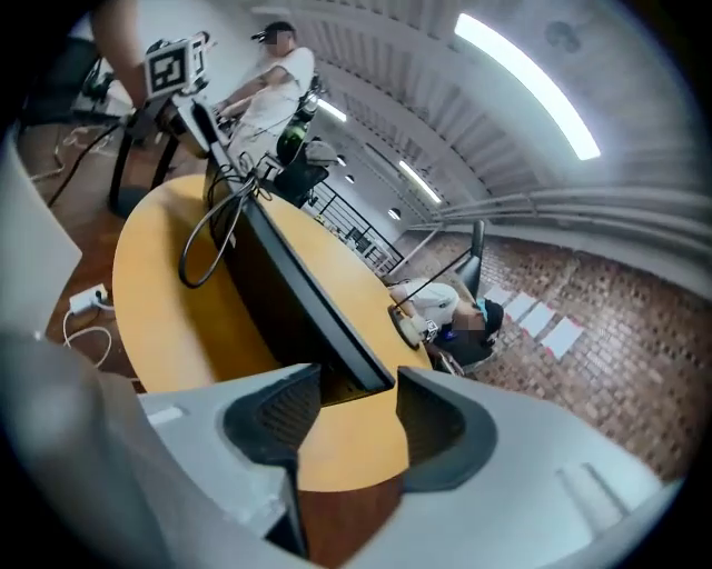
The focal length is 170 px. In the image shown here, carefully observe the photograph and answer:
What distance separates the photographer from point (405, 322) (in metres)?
0.609

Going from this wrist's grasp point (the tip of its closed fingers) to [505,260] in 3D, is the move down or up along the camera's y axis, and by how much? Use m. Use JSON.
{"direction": "up", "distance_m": 0.345}

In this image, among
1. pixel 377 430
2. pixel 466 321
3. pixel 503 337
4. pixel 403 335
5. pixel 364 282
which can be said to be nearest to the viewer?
pixel 377 430

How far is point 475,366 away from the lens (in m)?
1.253

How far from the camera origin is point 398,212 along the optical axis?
487.6 centimetres

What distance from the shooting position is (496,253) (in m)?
2.068

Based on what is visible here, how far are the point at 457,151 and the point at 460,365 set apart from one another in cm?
339.9

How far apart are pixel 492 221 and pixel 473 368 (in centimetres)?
285.7

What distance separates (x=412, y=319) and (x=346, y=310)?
0.319 metres

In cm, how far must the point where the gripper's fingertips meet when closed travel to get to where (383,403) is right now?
22.9

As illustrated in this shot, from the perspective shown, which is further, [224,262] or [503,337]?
[503,337]

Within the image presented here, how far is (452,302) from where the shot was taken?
92.9 centimetres

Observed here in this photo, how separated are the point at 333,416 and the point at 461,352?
4.074ft

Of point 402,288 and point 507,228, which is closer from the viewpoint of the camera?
point 402,288

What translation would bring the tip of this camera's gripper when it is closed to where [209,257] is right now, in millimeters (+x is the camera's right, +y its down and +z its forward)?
(-210, -89, 91)

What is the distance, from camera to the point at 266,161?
5.268ft

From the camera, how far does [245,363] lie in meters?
0.148

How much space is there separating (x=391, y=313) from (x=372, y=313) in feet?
0.500

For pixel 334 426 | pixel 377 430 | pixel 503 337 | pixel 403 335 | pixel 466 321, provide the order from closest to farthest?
pixel 334 426, pixel 377 430, pixel 403 335, pixel 466 321, pixel 503 337

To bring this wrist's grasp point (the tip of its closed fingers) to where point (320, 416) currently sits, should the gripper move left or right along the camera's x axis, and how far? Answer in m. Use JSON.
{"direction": "left", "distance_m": 0.037}

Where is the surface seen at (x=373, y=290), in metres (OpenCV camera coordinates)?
(0.067, 0.037, 0.726)

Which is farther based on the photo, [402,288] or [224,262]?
[402,288]

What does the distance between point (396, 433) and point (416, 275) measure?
3961 mm

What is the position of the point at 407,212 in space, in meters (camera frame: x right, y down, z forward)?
(1.544, -2.152, 4.869)

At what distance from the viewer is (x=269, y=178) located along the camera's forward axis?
1.834 meters

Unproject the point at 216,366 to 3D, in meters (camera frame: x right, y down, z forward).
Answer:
(-0.136, 0.081, 0.123)

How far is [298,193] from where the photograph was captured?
6.501 feet
